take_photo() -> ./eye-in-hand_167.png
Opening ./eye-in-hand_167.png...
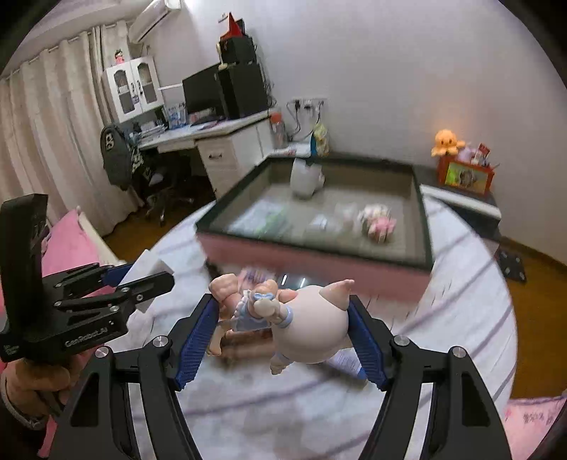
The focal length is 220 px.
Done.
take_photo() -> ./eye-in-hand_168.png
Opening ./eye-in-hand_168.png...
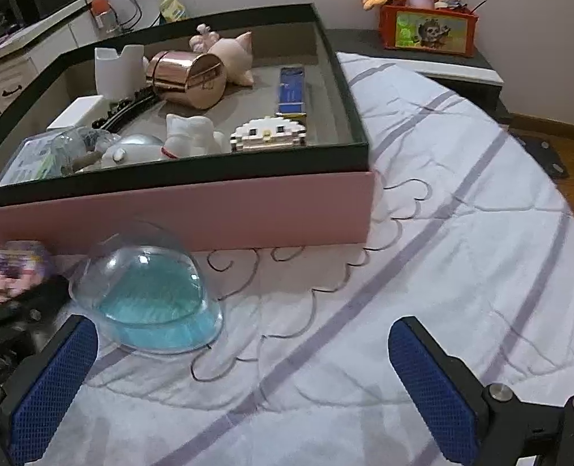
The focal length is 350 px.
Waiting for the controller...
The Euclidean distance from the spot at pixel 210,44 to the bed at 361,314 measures 24.8cm.
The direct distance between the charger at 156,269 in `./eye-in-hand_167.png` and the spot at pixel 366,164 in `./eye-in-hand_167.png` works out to 35.2cm.
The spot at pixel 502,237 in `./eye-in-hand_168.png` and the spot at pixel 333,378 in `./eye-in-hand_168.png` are 11.8cm apart.
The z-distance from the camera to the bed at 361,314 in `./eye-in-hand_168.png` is 14.9cm.
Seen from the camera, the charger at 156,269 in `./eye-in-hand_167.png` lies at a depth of 16.5cm.
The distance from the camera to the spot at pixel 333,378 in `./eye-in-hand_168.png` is 13.2cm.
